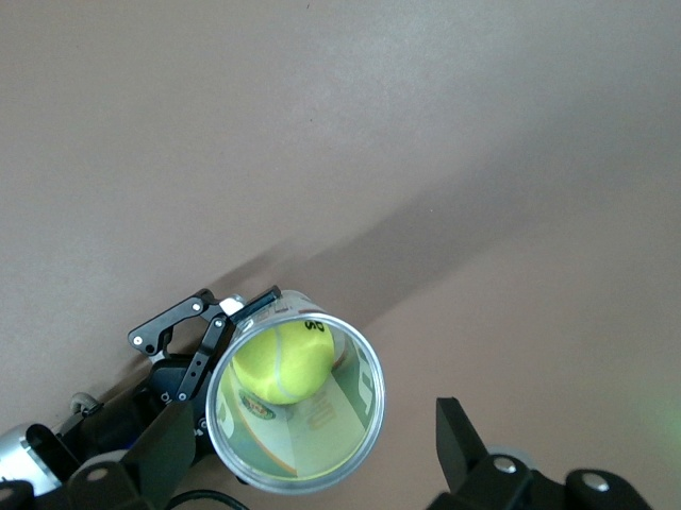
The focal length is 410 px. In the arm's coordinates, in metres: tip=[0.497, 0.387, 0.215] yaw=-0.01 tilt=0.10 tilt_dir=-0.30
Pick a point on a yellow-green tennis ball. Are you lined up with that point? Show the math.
Yellow-green tennis ball: at (284, 363)
Spot straight below the gripper: (309, 337)
Offset right in the picture ≈ -0.015 m
Offset up in the picture ≈ -0.014 m
Picture right, in the arm's axes = (cos(yaw), sin(yaw)) = (cos(-0.01), sin(-0.01)) = (1.000, -0.010)
Picture up, in the arm's axes = (-sin(yaw), cos(yaw)) = (0.010, 1.000)
Move = offset right × picture right + offset up × picture up = -0.015 × (1.000, -0.010) + (-0.014) × (0.010, 1.000) = (-0.015, -0.014) m
New position = tip + move = (0.497, 0.387) + (-0.015, -0.014) = (0.482, 0.373) m
Distance to move = √((-0.015)² + (-0.014)²) = 0.021 m
Lined up (within 0.02 m)? 0.021 ≥ 0.02, so no
